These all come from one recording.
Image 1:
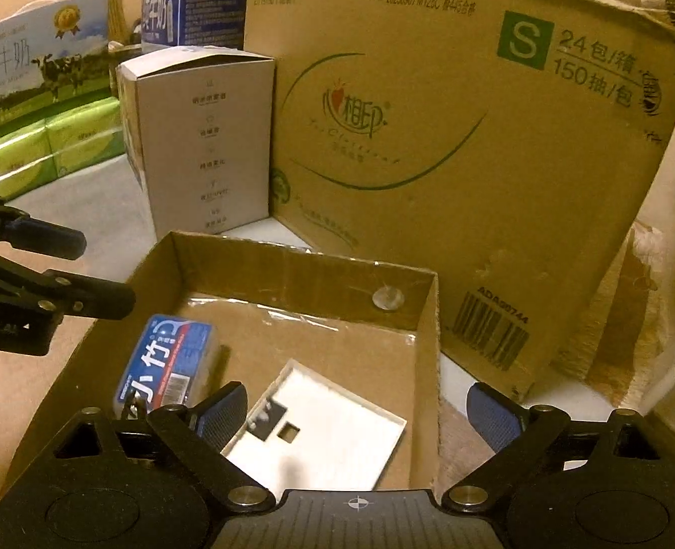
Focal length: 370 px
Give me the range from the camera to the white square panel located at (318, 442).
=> 22.2 cm.
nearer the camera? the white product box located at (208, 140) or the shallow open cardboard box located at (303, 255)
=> The shallow open cardboard box.
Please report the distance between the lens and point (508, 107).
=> 17.5 cm.
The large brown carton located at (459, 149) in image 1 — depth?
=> 21.0 cm.
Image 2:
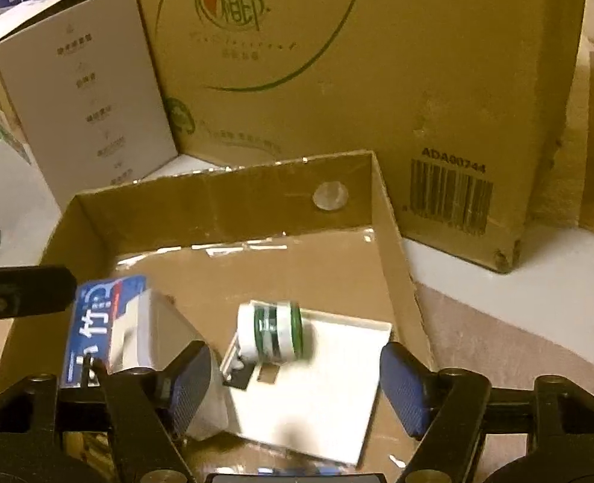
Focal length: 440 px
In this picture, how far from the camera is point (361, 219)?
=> 31.6 cm.
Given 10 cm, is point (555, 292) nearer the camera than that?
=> No.
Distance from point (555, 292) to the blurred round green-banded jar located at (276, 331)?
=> 18.3 cm.
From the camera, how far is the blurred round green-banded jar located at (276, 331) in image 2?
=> 23.9 cm.
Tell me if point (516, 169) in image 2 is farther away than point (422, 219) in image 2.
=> No.
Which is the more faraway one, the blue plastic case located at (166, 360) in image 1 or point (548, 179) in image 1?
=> The blue plastic case located at (166, 360) in image 1.
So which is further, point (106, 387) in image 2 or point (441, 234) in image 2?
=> Point (441, 234) in image 2.
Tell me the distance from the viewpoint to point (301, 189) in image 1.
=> 35.9 cm.
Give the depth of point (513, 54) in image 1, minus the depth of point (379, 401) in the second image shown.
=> -6.9 cm.
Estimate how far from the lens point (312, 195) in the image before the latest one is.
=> 34.8 cm.
